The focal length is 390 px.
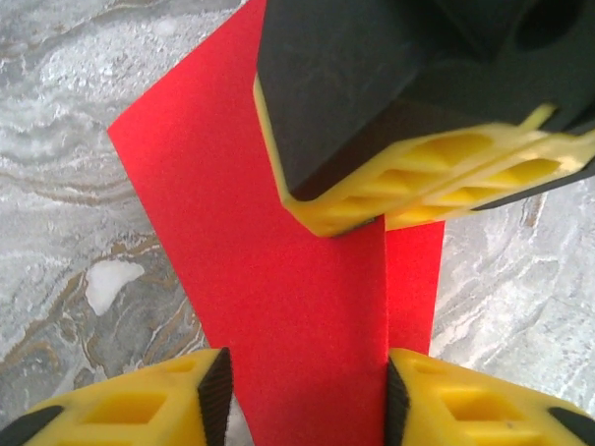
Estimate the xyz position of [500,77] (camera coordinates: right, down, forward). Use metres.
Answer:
(0.020, -0.015, 0.039)

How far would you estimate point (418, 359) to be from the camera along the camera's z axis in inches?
3.24

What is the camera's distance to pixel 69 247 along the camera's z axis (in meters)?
0.144

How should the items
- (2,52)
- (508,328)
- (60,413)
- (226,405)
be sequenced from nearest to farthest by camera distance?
1. (60,413)
2. (226,405)
3. (508,328)
4. (2,52)

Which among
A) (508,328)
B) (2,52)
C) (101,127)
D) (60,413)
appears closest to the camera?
(60,413)

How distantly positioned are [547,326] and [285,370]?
0.077 metres

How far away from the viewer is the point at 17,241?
0.148 meters

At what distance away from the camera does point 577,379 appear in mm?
105

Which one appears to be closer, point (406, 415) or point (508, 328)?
point (406, 415)

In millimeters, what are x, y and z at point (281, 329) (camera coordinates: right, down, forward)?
(-5, 31, 111)

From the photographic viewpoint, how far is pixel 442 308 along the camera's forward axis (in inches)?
4.61

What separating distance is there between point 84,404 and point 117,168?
0.111 meters

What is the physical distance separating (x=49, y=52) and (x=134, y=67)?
5.1 centimetres

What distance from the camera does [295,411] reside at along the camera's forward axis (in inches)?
4.13

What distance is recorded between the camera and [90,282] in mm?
136

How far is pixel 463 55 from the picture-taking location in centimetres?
3.7

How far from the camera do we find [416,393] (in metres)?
0.068

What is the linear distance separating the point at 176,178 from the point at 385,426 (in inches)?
4.19

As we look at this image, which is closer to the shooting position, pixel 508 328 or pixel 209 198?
pixel 508 328

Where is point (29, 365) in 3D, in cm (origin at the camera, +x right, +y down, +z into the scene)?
(-8.9, 4.8, 12.7)

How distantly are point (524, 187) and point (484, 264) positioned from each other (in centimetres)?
5.9

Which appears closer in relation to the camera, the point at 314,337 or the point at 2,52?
the point at 314,337
